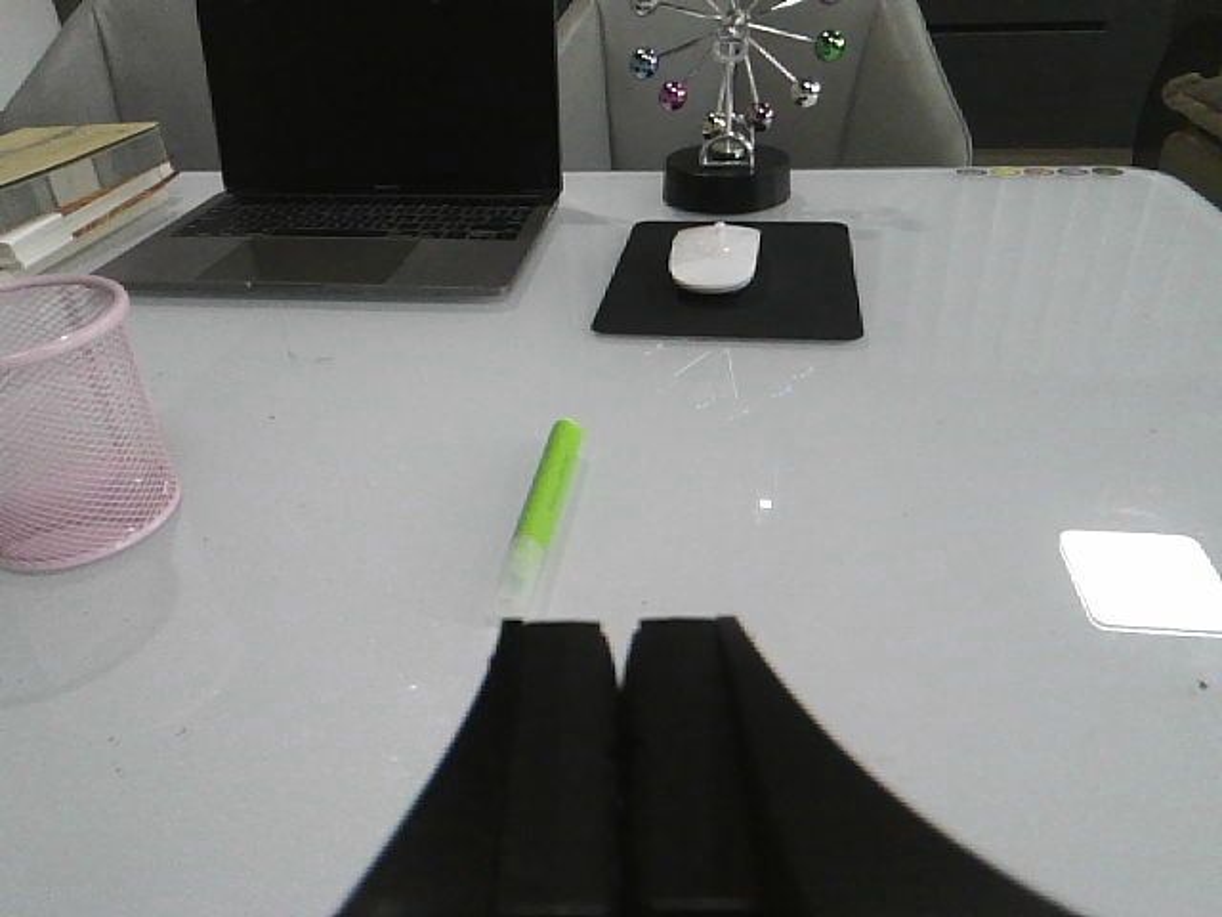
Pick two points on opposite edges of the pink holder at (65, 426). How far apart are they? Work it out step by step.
Actual size ≈ 12.5 cm
Opposite edges: (90, 276), (90, 562)
Apparent size = 562 - 276 = 286 px
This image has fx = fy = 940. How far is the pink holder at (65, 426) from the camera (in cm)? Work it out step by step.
Distance = focal length · actual size / apparent size = 940 · 12.5 / 286 = 41.1 cm
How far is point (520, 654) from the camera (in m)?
0.10
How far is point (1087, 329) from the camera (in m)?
0.55
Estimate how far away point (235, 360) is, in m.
0.56
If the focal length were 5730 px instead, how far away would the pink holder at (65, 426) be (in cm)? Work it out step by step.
Distance = focal length · actual size / apparent size = 5730 · 12.5 / 286 = 250.4 cm
